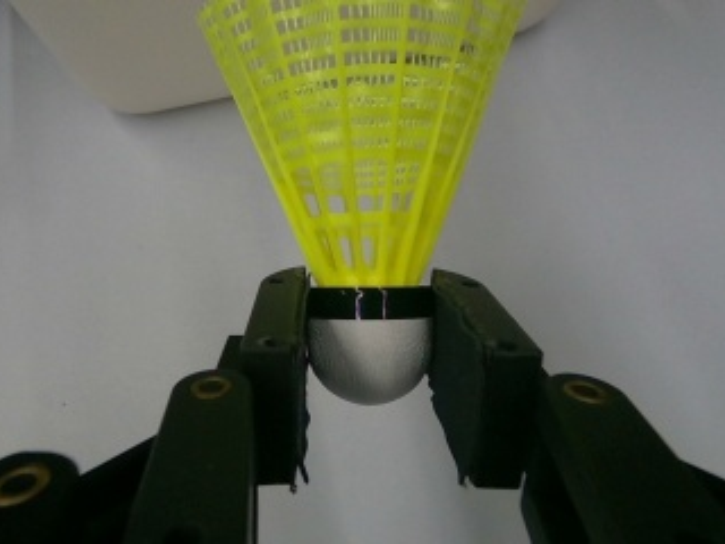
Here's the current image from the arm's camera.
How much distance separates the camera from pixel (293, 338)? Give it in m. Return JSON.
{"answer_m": 0.071}
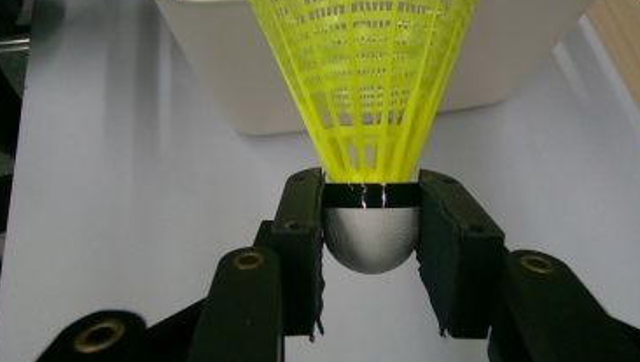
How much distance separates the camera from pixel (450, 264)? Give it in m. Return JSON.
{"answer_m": 0.073}
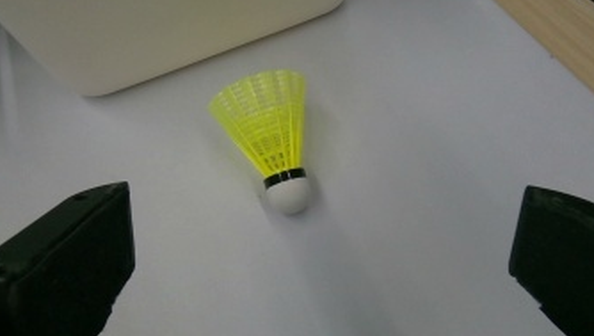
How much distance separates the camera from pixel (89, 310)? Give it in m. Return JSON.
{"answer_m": 0.071}
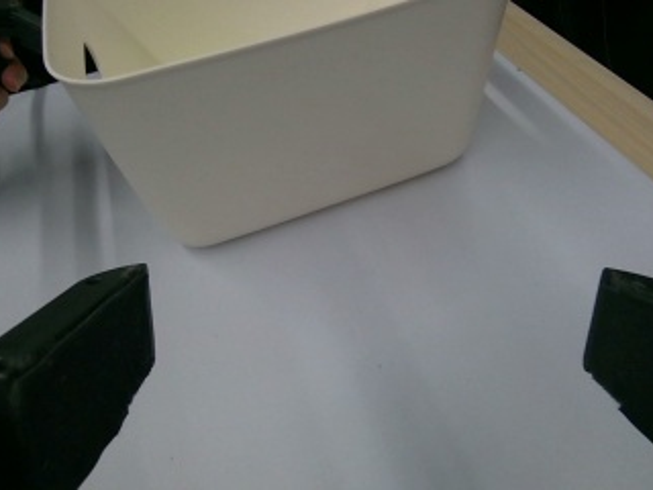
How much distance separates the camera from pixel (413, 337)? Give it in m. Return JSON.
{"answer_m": 0.271}
